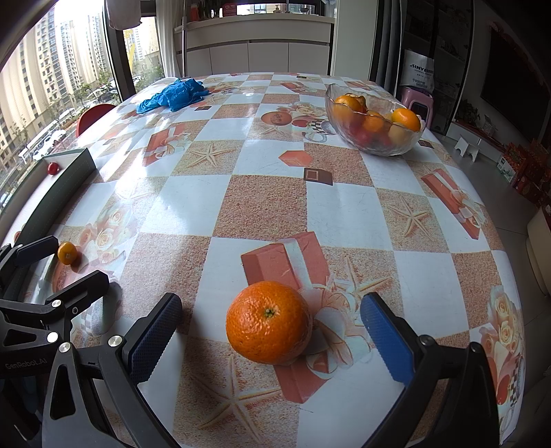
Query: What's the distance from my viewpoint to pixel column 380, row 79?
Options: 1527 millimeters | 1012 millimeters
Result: 1012 millimeters
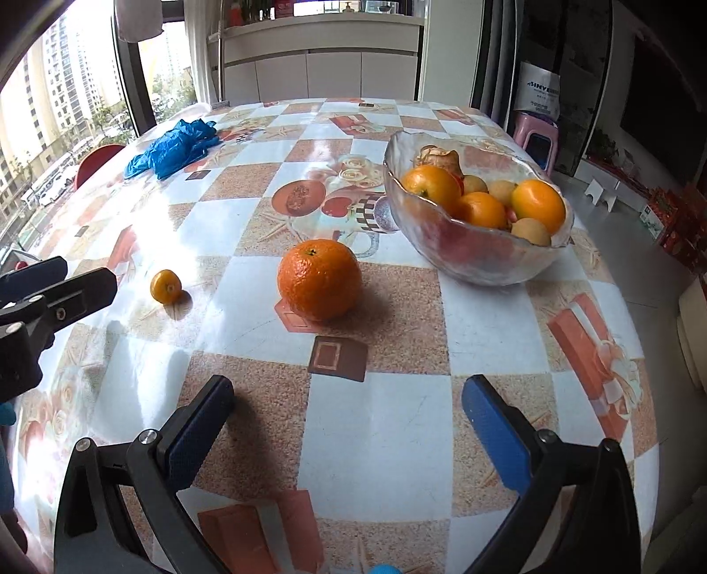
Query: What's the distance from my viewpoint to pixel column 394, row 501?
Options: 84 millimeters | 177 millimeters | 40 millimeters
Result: 84 millimeters
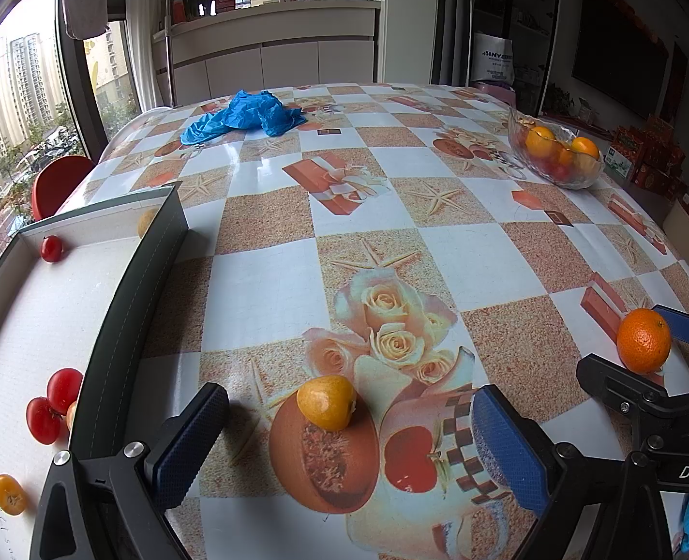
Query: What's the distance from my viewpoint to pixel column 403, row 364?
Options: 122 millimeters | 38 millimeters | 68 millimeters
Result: 122 millimeters
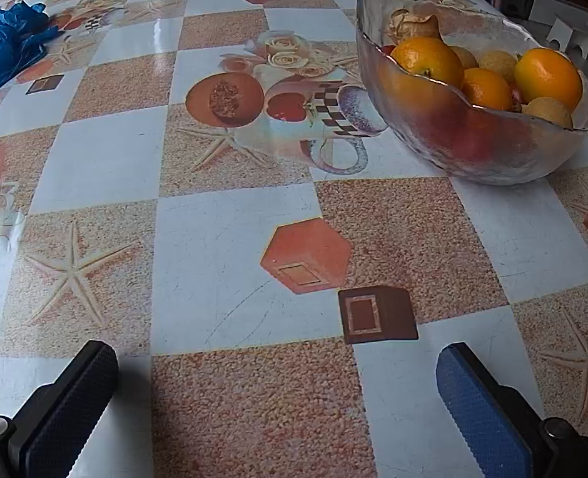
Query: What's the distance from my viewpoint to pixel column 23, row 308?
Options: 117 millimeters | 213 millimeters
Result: 117 millimeters
